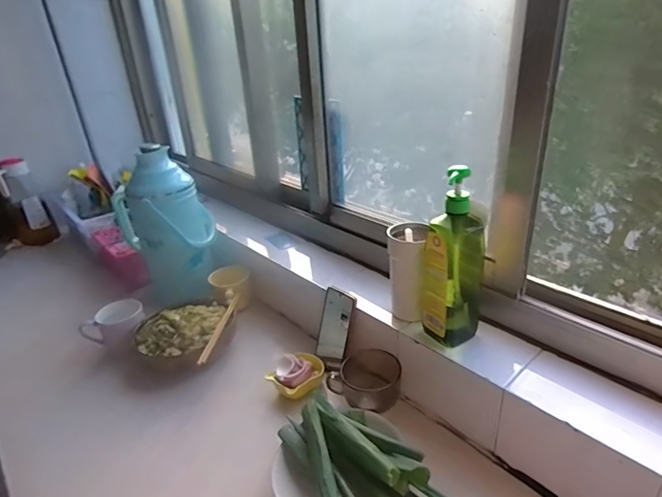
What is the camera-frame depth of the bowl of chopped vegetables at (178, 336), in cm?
90.3
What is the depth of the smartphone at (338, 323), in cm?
83.3
